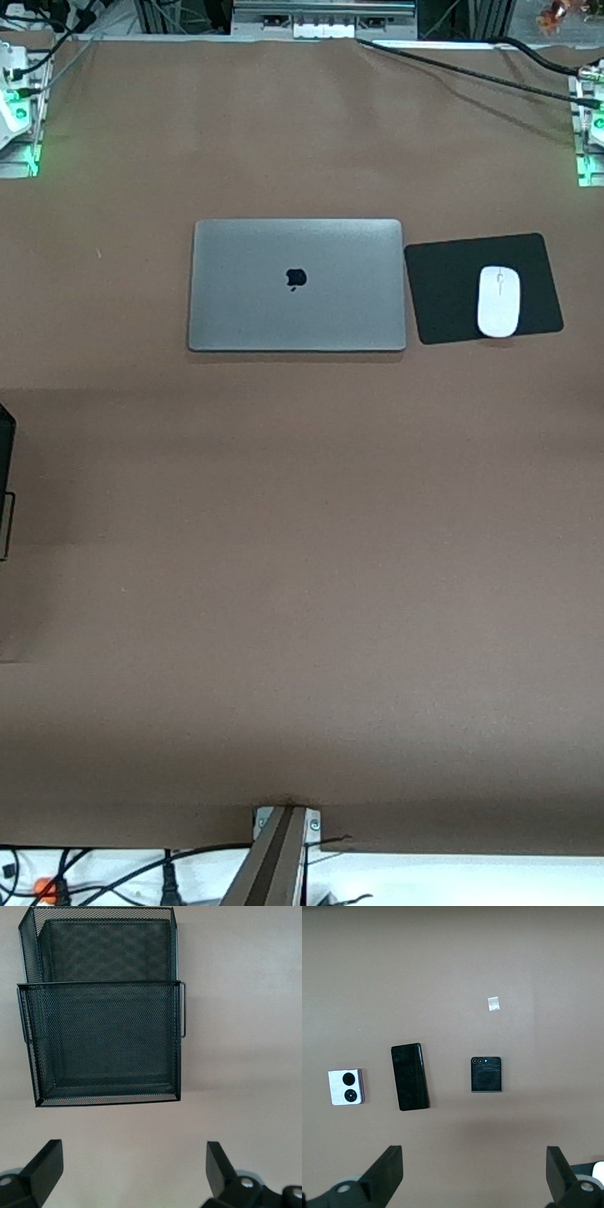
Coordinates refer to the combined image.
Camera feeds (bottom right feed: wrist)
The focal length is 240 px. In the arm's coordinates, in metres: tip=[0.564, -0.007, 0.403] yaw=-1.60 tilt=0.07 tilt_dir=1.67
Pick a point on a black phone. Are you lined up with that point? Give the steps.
Black phone: pixel (486, 1073)
Where the gripper would land: (497, 1069)
Error right in the image ≈ -0.026 m
Error up in the image ≈ -0.009 m
Image right, in the arm's axes = (cos(yaw), sin(yaw)) = (cos(-1.60), sin(-1.60)) = (-0.029, -1.000)
Image up, in the arm's axes = (-sin(yaw), cos(yaw)) = (1.000, -0.029)
Move = error right × image right + error up × image up = -0.026 × (-0.029, -1.000) + (-0.009) × (1.000, -0.029) = (-0.008, 0.026) m
Goal = tip + move = (0.564, -0.007) + (-0.008, 0.026) = (0.556, 0.019) m
Distance to move = √((-0.008)² + 0.026²) = 0.027 m
Lined up (within 0.02 m)? 0.027 ≥ 0.02, so no
